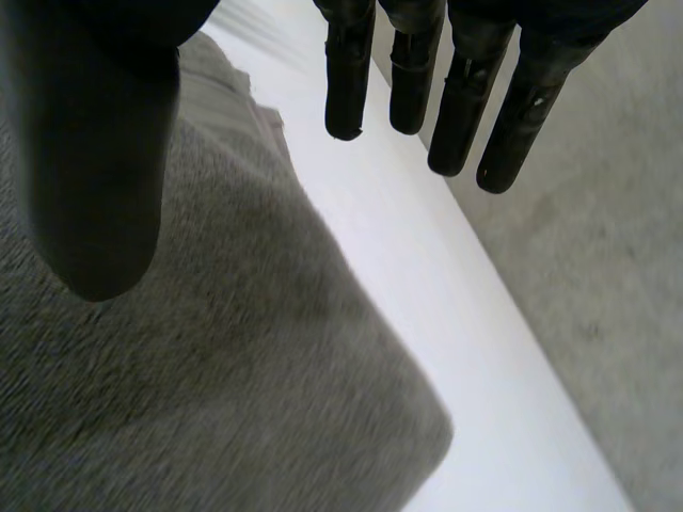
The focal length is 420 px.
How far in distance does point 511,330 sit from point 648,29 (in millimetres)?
437

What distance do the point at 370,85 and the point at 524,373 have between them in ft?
1.589

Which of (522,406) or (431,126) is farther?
(431,126)

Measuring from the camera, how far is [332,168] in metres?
0.411

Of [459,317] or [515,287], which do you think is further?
[515,287]

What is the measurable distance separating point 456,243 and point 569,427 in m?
0.272

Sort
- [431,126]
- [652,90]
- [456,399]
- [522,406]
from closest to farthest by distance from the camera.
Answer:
[456,399], [522,406], [652,90], [431,126]

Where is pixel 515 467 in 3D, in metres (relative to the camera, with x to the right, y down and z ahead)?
(0.157, 0.189, 0.366)

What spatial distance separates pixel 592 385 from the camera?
0.579 meters

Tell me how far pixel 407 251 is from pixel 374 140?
0.181m

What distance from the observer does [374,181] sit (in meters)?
0.473

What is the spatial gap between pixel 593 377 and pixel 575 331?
0.065 metres

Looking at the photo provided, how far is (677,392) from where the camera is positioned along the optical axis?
0.524m

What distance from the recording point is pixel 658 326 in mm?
537

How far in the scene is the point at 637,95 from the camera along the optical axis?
22.03 inches

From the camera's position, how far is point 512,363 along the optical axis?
50.1 cm

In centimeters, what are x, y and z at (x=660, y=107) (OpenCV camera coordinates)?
(42.2, -19.1, 54.5)

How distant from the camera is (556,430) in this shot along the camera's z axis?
48.7 cm

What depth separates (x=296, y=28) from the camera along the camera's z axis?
0.548 m

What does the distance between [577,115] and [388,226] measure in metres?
0.376

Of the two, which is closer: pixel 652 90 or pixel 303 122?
pixel 303 122

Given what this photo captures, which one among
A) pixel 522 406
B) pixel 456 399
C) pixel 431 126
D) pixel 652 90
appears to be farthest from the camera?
pixel 431 126

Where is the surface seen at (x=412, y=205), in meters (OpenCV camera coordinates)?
(0.093, -0.059, 0.525)
